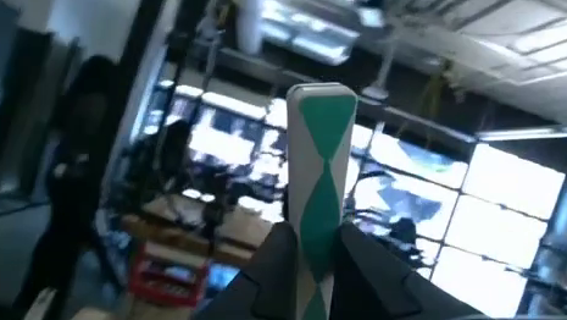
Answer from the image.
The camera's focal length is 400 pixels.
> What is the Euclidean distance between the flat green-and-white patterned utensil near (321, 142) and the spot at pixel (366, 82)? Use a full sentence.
The 3D distance between the flat green-and-white patterned utensil near (321, 142) and the spot at pixel (366, 82) comes to 4.68 metres.
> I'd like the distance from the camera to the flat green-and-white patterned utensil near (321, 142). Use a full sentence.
The depth at the flat green-and-white patterned utensil near (321, 142) is 0.09 metres.
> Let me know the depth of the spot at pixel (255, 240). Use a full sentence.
The camera is separated from the spot at pixel (255, 240) by 1.85 metres.
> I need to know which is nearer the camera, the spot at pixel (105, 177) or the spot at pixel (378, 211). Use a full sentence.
Comparing the spot at pixel (105, 177) and the spot at pixel (378, 211), the smaller distance from the camera belongs to the spot at pixel (105, 177).
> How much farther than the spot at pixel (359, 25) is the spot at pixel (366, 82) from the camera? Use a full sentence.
The range offset of the spot at pixel (366, 82) beyond the spot at pixel (359, 25) is 0.69 metres.
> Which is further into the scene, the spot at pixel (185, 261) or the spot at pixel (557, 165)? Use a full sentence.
As for the spot at pixel (185, 261) and the spot at pixel (557, 165), the farther away is the spot at pixel (557, 165).
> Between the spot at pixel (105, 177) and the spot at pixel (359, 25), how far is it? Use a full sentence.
Going straight from the spot at pixel (359, 25) to the spot at pixel (105, 177) covers 3.65 metres.
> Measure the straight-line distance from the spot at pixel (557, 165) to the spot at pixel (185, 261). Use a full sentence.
The actual distance between the spot at pixel (557, 165) and the spot at pixel (185, 261) is close to 5.32 metres.
